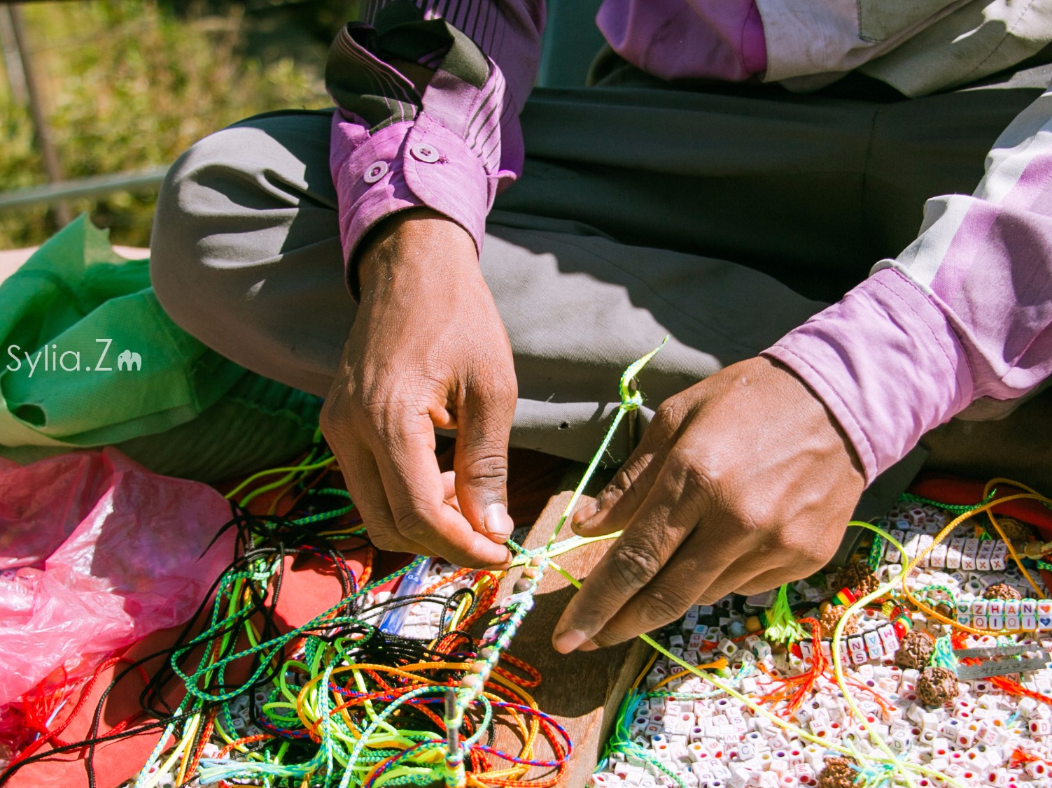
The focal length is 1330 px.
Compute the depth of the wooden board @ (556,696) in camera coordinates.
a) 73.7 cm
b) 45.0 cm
a
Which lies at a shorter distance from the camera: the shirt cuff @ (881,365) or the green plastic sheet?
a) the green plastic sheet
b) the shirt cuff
b
